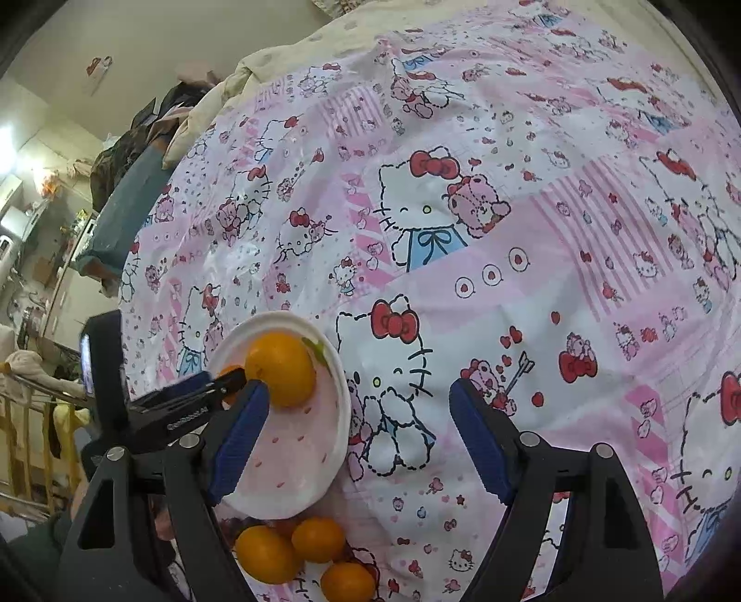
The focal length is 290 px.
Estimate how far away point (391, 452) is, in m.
0.181
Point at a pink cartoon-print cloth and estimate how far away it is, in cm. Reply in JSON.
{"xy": [498, 197], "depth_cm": 19.1}
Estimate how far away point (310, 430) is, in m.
0.231
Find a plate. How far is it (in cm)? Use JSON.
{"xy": [299, 452], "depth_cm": 22.7}
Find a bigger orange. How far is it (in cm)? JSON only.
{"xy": [279, 360], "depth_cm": 21.4}
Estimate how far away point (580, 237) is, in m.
0.147
